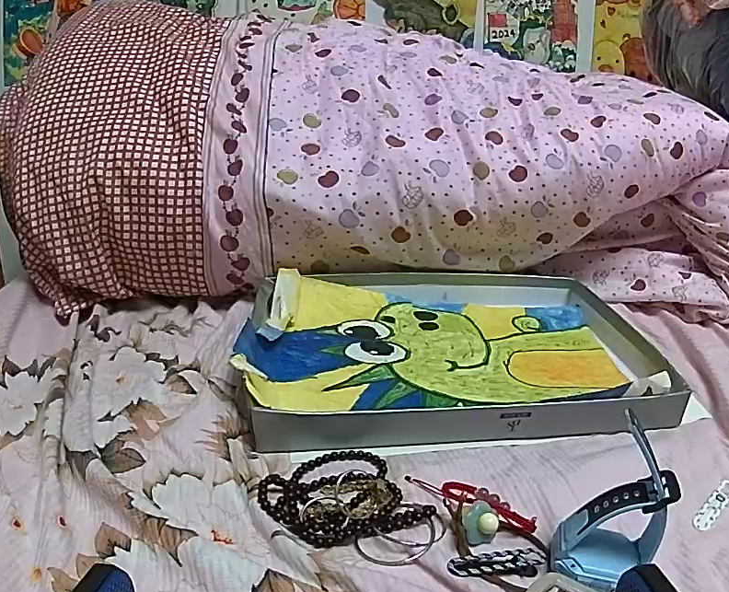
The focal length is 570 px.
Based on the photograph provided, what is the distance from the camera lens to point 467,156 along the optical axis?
0.556 metres

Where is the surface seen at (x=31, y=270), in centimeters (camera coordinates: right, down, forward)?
(-37.7, -4.5, 56.8)

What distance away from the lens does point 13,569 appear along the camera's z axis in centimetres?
23.4

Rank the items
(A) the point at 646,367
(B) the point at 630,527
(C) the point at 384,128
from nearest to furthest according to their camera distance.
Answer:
(B) the point at 630,527 → (A) the point at 646,367 → (C) the point at 384,128

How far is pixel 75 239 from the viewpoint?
52.7 cm

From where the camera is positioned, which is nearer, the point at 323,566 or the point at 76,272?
the point at 323,566

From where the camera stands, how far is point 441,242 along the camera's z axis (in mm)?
572

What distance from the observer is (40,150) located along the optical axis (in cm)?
53.0

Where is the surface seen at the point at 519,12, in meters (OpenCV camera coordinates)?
(0.363, -0.703, 1.217)

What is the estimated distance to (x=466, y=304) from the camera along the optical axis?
0.600m

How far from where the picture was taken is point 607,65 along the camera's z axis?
1305 millimetres

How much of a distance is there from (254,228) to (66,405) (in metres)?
0.243

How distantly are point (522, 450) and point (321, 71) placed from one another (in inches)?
18.12

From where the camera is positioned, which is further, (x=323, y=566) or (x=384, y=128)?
(x=384, y=128)

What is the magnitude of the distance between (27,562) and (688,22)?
98.9 cm

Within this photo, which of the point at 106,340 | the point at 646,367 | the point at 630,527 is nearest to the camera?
the point at 630,527

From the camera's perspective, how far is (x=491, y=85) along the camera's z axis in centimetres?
61.7

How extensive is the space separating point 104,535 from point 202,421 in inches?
4.79

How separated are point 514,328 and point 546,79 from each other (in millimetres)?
334

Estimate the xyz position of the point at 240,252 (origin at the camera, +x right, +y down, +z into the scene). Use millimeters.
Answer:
(-119, -44, 543)

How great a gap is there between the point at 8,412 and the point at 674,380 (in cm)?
55.0

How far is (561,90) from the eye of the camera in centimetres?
62.3

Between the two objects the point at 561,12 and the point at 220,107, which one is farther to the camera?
the point at 561,12
